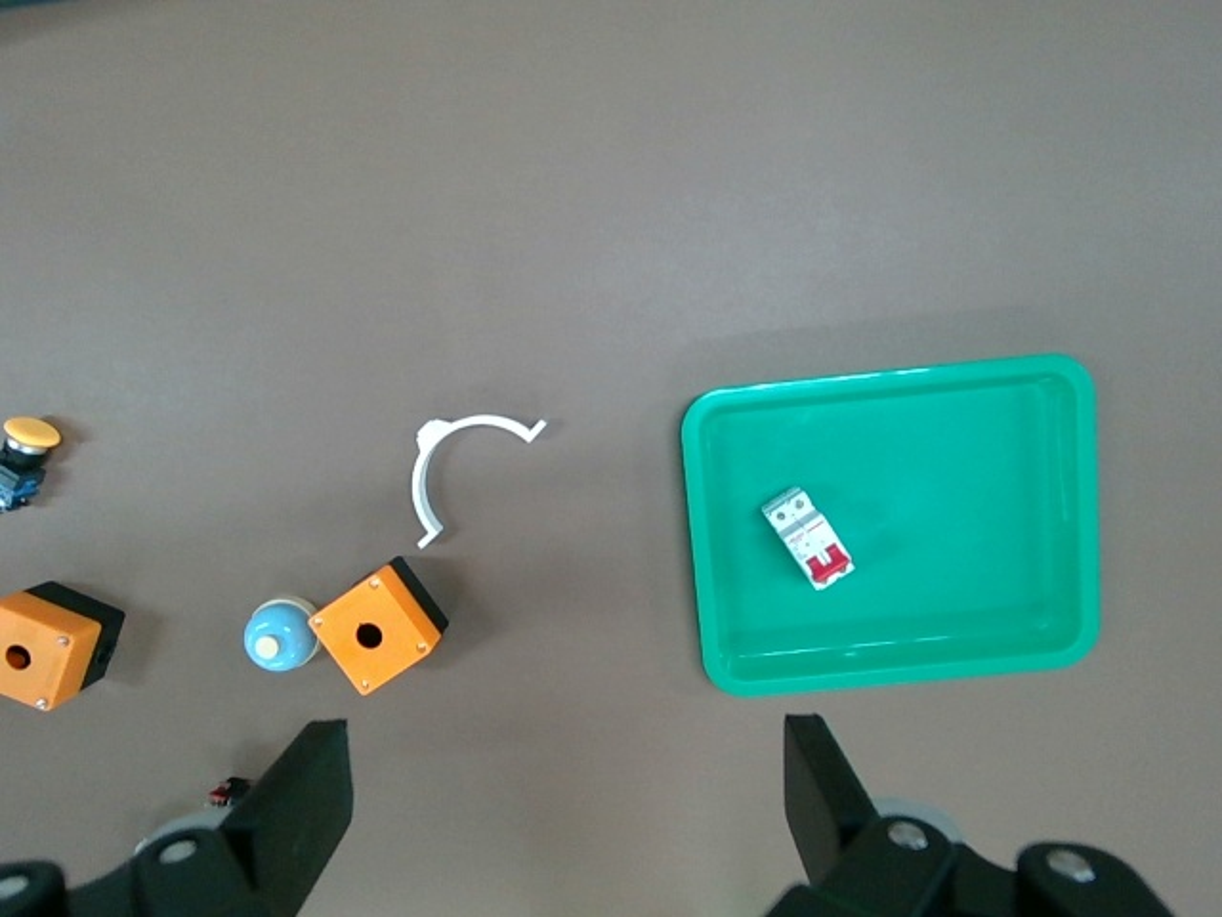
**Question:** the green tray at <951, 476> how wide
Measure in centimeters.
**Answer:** The green tray at <951, 476>: about 32.9 cm.

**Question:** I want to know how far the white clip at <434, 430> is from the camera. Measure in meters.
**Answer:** 0.624 m, roughly.

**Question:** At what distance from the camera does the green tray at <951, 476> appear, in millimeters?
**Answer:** About 617 mm.

